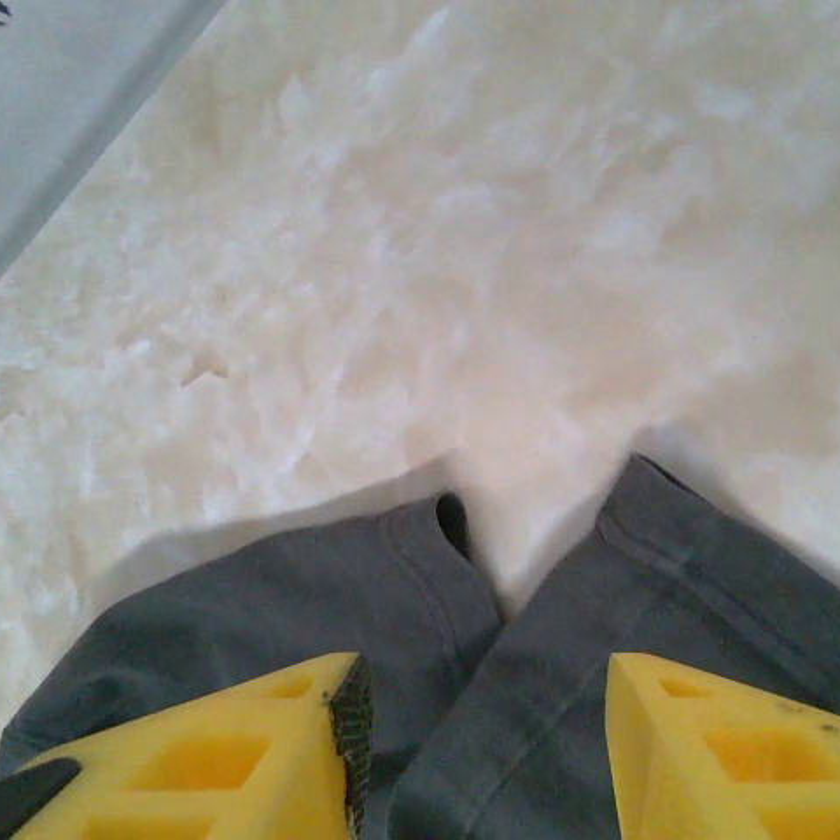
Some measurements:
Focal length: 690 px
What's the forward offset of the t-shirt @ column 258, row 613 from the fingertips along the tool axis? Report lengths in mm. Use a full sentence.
Along the gripper's pointing direction, the t-shirt @ column 258, row 613 lies ahead of the fingertips by 111 millimetres.
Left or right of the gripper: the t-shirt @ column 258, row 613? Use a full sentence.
Aligning the TCP with the t-shirt @ column 258, row 613 requires a shift to the left.
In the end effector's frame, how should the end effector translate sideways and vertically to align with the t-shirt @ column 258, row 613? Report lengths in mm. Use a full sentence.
The in-plane displacement from the gripper axis to the t-shirt @ column 258, row 613 amounts to 75 millimetres left and 83 millimetres down.
